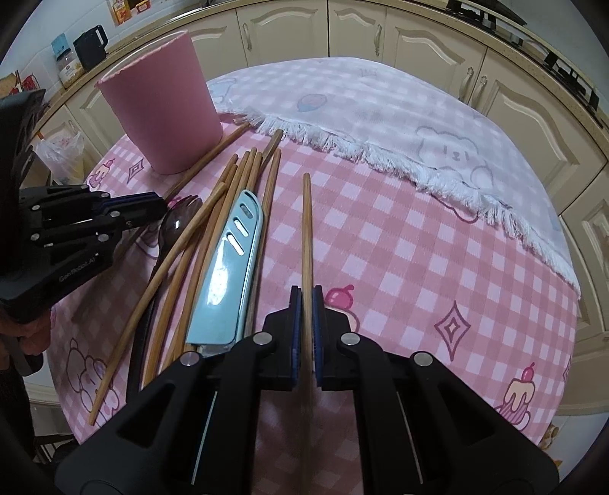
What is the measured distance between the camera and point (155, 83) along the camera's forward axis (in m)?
0.107

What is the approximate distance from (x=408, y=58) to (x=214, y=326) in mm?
876

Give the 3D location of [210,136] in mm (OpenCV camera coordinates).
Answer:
(-83, -84, 177)

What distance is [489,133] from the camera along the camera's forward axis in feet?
0.591

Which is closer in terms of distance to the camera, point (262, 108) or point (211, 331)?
point (211, 331)

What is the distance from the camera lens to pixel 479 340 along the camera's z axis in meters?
0.102

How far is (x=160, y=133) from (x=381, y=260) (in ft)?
0.588

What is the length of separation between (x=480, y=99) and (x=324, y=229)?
25.44 inches

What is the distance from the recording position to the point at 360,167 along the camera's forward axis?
0.165 m

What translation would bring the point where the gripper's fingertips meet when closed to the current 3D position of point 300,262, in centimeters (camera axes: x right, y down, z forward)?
(-0.5, -2.0, 0.5)

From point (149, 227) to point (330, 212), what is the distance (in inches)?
5.41

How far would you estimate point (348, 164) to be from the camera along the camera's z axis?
16.7 centimetres

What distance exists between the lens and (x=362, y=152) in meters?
0.168

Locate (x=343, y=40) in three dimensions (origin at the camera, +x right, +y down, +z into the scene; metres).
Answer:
(0.165, -0.881, 0.788)

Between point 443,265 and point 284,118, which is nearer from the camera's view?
point 443,265

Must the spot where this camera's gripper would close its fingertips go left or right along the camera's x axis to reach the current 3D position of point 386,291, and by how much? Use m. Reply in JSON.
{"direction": "right", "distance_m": 0.043}

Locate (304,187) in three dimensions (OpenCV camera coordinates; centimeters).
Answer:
(-0.2, -3.2, 15.8)

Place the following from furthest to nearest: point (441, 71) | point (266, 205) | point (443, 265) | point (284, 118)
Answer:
point (441, 71) → point (284, 118) → point (266, 205) → point (443, 265)

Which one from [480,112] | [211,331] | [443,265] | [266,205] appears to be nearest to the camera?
[211,331]

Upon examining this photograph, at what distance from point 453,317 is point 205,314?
0.138m

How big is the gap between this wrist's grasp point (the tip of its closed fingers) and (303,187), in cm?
7.4

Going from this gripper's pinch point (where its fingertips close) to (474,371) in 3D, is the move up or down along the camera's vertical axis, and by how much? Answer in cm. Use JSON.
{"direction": "down", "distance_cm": 4.4}

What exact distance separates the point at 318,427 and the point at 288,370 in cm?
6.1

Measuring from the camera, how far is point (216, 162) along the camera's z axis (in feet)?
0.588

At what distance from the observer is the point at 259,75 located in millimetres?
251

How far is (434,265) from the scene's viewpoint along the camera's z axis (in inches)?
5.01

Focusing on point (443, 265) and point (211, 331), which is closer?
point (211, 331)
